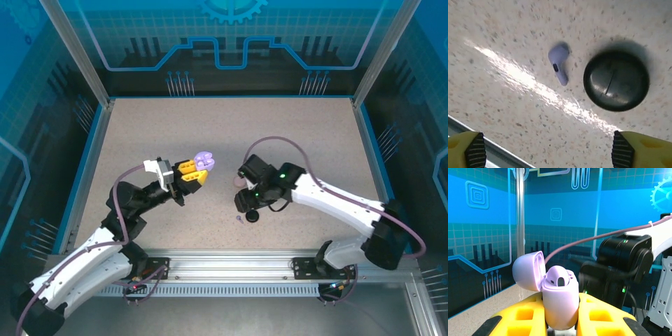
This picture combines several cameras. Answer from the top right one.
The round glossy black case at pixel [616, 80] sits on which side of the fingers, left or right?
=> Right, I think.
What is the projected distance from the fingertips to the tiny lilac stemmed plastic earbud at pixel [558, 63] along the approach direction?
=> 11.6 centimetres forward.
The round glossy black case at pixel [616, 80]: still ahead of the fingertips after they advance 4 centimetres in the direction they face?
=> yes
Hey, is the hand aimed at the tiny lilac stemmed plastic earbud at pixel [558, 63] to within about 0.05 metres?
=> yes
